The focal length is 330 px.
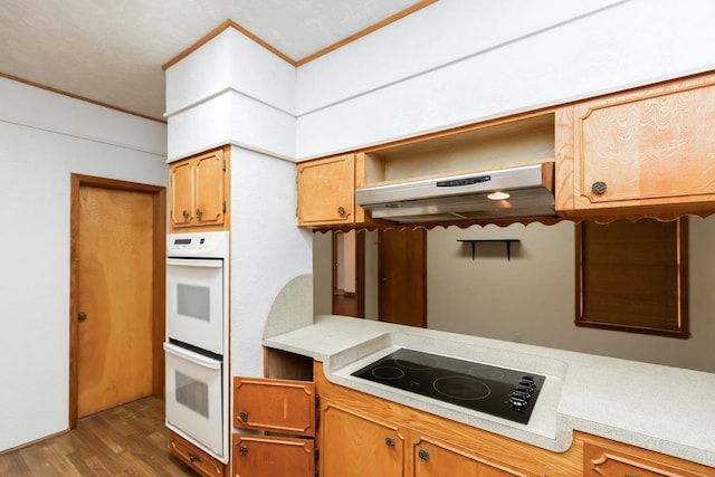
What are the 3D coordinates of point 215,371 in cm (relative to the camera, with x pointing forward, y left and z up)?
(178, 77, -72)

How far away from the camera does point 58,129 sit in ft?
8.11

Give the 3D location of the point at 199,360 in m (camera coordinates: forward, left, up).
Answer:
(1.83, 0.88, -0.68)

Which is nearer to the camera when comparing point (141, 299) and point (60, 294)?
point (60, 294)

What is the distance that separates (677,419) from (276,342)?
1.68 m

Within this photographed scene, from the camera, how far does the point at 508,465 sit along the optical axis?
1.13 m

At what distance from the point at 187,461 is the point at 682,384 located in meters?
2.58

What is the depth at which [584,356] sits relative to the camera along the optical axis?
1646 mm

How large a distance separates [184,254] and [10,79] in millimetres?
1807

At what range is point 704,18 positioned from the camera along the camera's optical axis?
3.51 ft

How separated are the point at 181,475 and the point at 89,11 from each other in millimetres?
2618

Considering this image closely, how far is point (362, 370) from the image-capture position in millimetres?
1661

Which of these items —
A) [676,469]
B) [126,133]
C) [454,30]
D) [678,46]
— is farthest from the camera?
[126,133]

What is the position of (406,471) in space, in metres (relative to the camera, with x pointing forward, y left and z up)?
(1.35, -0.20, -0.95)

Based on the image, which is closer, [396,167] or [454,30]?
[454,30]

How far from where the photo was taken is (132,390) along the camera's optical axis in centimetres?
294

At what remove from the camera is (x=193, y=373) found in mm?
1916

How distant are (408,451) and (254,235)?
129cm

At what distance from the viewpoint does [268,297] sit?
1948 millimetres

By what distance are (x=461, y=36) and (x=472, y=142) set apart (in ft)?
1.60

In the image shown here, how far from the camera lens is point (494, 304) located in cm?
383

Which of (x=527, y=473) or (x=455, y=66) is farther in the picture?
(x=455, y=66)

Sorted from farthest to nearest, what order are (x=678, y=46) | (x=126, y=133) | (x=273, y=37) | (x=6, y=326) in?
(x=126, y=133) → (x=6, y=326) → (x=273, y=37) → (x=678, y=46)
